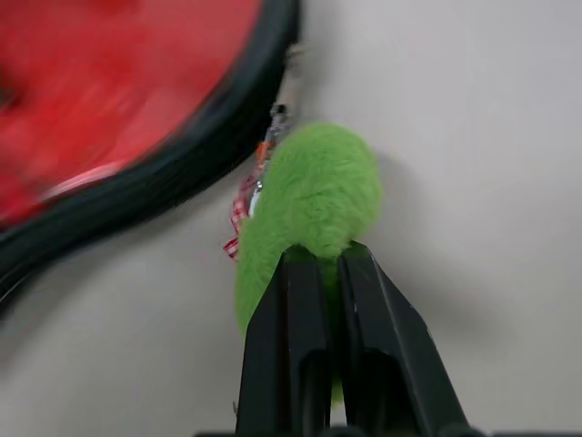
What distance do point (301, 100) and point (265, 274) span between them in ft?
0.239

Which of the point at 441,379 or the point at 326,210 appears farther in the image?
the point at 326,210

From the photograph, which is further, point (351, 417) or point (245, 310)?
point (245, 310)

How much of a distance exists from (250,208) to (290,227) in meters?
0.024

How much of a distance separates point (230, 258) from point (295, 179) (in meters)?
0.048

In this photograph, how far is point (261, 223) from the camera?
0.098 m

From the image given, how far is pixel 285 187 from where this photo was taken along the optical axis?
95 mm

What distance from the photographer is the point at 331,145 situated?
9.5cm

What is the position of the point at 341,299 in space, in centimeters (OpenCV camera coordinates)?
(1.1, 1.6, 7.3)

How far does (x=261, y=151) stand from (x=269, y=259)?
1.99 inches

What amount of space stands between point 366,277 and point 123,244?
0.318 ft

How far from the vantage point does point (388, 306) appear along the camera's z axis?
0.067 m

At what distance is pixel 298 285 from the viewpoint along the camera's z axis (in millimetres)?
71

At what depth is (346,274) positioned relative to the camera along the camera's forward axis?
0.242ft

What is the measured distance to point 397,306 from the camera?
0.226ft

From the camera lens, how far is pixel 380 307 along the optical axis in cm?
6.7

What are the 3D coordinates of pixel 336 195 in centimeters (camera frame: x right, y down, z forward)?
(1.2, -0.5, 8.6)

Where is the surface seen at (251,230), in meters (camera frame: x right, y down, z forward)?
(-0.010, 0.004, 0.100)

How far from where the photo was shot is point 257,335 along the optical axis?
6.5 cm
